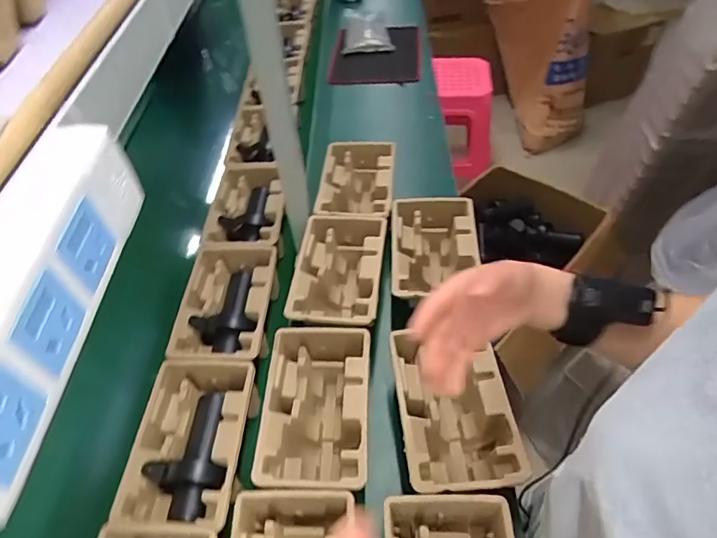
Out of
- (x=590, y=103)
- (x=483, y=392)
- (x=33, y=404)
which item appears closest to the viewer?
(x=33, y=404)

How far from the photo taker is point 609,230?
1.378m

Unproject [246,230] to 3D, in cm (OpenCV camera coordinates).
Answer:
(-21.3, -7.2, 87.0)

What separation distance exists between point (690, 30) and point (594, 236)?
533mm

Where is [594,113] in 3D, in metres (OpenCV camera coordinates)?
(1.018, -0.673, 2.066)

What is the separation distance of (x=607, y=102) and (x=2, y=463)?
2.372 meters

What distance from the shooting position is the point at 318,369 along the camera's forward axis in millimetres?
728

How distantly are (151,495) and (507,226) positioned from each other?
125.3 centimetres

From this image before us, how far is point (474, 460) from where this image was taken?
0.676 meters

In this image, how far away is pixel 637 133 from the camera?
1.346 m

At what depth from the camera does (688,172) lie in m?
1.191

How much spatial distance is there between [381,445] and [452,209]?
1.420 ft

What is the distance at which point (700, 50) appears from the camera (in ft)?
3.703

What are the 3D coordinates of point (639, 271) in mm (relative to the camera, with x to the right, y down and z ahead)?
(872, 8, 1489)

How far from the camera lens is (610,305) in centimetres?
39.9

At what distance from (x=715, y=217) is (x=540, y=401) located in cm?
71.9

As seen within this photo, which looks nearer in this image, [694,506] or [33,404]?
[33,404]

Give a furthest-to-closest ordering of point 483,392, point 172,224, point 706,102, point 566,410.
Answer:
point 172,224
point 566,410
point 706,102
point 483,392

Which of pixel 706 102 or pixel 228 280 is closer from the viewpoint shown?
pixel 228 280

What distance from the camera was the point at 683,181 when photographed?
1.222 m

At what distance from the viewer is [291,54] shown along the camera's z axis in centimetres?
119.3

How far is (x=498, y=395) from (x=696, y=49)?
41.16 inches

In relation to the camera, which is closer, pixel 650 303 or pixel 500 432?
pixel 650 303
